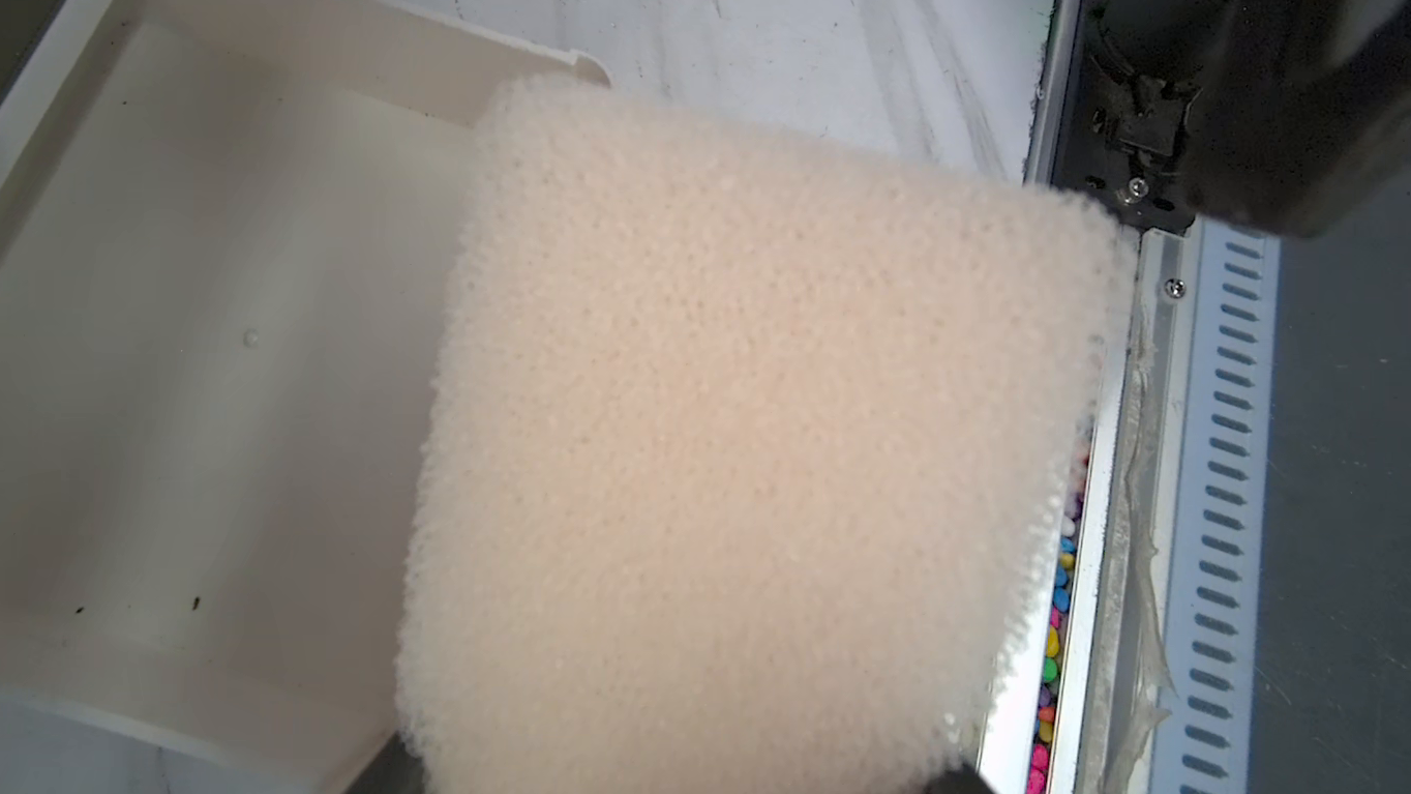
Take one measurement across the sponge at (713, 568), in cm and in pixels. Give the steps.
Physical span ≈ 6.6 cm
Edges: (416, 514), (1026, 625)
Span in the image = √((1026 − 416)² + (625 − 514)²) = 620 px
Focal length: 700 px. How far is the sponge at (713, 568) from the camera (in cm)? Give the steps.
Distance = focal length × physical span / span in the image = 700 × 6.6 / 620 = 7.5 cm
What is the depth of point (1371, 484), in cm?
32.7
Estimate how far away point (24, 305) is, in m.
0.229
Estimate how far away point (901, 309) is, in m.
0.069
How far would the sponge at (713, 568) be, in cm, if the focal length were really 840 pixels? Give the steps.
Distance = focal length × physical span / span in the image = 840 × 6.6 / 620 = 8.9 cm
